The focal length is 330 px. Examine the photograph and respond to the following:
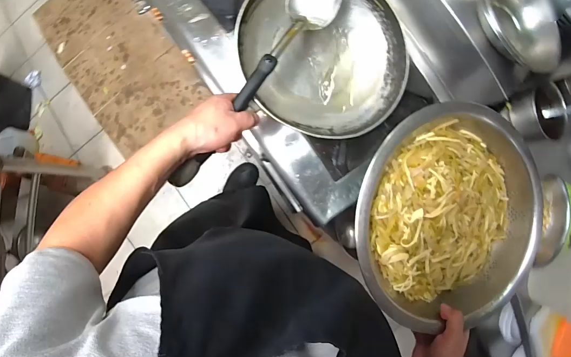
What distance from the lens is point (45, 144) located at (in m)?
1.246

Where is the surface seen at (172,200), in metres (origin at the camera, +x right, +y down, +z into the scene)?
(-0.469, 0.092, 1.337)

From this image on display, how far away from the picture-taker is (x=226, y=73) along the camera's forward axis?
2.025ft

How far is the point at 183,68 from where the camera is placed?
1.351 meters

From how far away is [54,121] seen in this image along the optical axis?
4.174ft

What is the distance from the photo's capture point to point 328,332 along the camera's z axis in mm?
204

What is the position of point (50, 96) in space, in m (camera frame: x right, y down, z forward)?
(-1.088, -0.395, 1.245)

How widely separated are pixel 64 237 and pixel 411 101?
2.213ft

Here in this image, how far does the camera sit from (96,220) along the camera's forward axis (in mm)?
312

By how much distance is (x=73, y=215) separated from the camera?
307mm

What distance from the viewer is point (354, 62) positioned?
564mm

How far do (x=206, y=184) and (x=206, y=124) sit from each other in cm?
96.6

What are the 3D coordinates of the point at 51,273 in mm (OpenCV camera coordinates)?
(-188, 80, 216)

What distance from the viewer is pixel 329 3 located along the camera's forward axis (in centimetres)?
46.5

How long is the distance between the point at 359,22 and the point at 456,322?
19.47 inches
